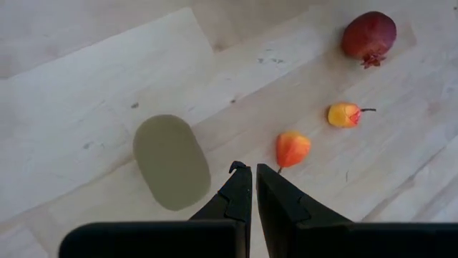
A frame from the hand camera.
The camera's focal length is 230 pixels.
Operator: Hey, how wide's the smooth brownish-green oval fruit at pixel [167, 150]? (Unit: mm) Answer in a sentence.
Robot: The smooth brownish-green oval fruit at pixel [167, 150] is roughly 43 millimetres across.
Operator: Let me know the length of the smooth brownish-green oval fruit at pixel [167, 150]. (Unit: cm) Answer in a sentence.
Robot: The length of the smooth brownish-green oval fruit at pixel [167, 150] is about 6.7 centimetres.
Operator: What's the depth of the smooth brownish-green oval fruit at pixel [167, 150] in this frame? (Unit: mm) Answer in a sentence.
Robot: Seen from the camera, the smooth brownish-green oval fruit at pixel [167, 150] lies at a depth of 152 millimetres.
